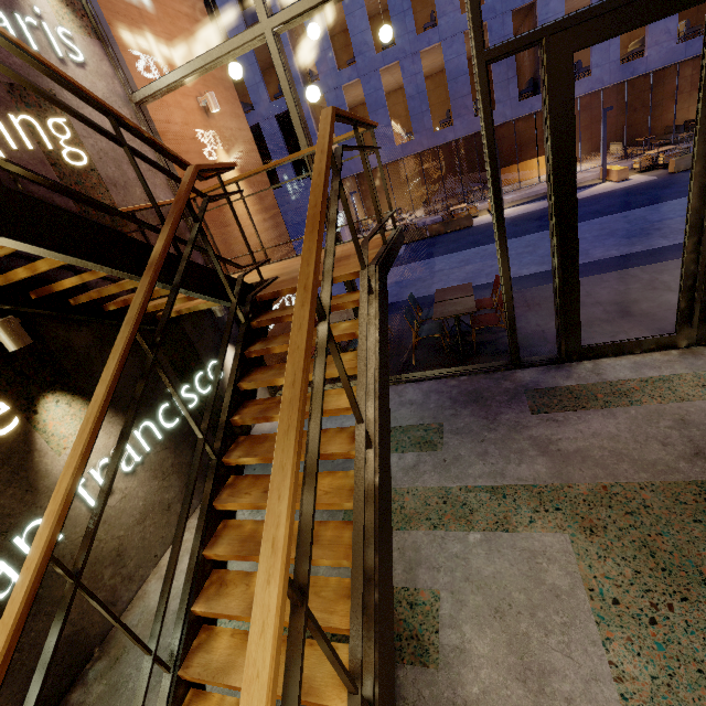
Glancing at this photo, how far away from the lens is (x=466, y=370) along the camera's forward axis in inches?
205

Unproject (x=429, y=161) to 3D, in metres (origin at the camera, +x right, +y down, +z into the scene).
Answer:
(5.37, -13.39, 24.70)

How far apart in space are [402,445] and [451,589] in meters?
1.73

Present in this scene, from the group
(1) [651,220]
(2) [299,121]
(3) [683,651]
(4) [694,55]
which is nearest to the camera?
(3) [683,651]

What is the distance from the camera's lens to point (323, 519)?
3.67 m

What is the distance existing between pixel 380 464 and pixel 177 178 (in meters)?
2.90

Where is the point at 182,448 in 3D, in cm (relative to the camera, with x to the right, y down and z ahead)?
(-209, 117, 433)

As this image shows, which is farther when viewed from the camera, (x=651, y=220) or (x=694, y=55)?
(x=694, y=55)

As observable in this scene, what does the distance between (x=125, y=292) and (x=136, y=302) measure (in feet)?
7.09

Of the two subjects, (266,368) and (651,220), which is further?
(651,220)

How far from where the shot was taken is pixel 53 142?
3457 millimetres

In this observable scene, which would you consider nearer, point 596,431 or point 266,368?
point 266,368

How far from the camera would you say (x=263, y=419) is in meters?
2.63

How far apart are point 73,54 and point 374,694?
6092 mm

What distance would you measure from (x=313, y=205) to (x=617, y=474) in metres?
3.41

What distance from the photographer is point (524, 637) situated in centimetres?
234

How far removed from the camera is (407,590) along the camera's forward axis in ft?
9.22

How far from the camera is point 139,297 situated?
2.19m

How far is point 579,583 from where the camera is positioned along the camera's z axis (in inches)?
98.9

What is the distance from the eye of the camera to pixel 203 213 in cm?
283

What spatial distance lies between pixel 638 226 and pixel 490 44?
12330mm

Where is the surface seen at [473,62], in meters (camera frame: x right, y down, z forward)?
(1.19, -2.87, 3.49)

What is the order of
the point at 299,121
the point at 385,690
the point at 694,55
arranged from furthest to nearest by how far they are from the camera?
the point at 694,55, the point at 299,121, the point at 385,690
